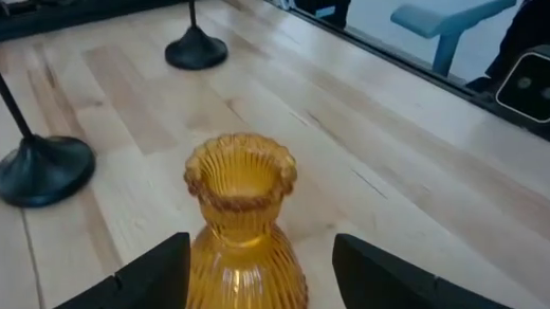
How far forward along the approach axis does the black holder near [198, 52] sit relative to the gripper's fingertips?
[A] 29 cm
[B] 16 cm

A

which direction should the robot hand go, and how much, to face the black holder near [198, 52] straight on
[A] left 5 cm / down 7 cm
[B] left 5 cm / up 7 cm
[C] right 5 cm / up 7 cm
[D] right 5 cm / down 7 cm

B

